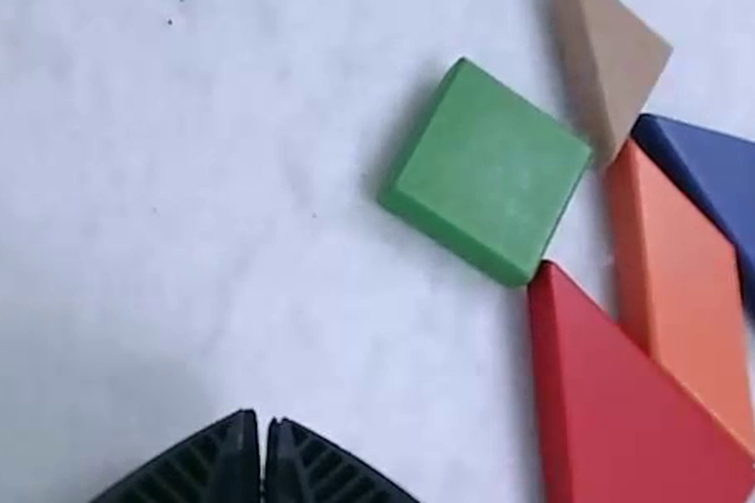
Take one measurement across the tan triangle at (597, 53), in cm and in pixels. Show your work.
Actual size ≈ 2.2 cm
Edges: (563, 67), (657, 31)
Apparent size = √((657 - 563)² + (67 - 31)²) = 101 px
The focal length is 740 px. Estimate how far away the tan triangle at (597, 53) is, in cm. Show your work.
Distance from the camera = focal length · actual size / apparent size = 740 · 2.2 / 101 = 16.1 cm
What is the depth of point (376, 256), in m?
0.15
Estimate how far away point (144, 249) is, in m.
0.14
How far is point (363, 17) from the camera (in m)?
0.15
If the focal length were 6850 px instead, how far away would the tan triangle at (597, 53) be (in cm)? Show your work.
Distance from the camera = focal length · actual size / apparent size = 6850 · 2.2 / 101 = 149.2 cm
